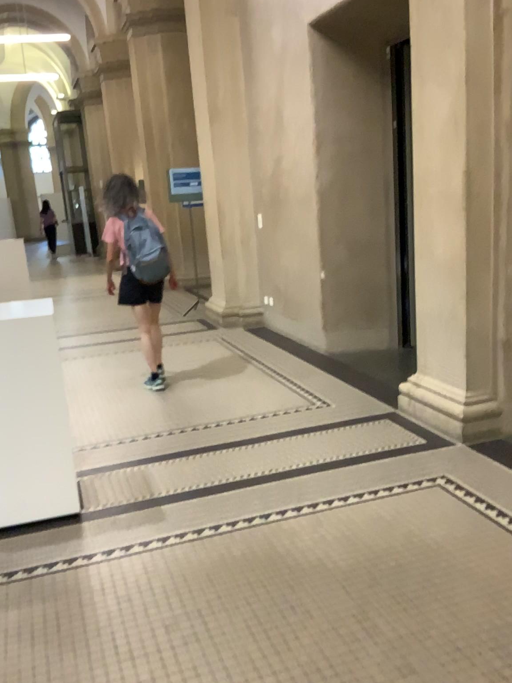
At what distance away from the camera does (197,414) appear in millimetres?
4807

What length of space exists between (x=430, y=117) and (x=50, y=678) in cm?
334

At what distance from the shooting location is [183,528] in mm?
3186

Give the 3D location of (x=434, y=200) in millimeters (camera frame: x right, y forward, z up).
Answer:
(1034, 4127, 816)

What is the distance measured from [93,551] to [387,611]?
1.29m

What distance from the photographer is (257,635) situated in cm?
237

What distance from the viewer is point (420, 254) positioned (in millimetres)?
4355

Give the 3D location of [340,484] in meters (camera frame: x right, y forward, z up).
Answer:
(0.42, 3.53, -0.72)

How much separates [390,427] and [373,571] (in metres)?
1.65

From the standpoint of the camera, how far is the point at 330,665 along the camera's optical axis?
7.19 feet

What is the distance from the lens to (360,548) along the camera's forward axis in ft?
9.47

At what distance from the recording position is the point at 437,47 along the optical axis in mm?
3840

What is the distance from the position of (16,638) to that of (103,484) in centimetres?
130

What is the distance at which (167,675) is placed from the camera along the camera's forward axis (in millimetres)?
2204

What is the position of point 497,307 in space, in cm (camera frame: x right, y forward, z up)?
(136, 399, 19)

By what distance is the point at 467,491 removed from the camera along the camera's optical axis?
3.32 meters

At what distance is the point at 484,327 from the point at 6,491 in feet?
8.75
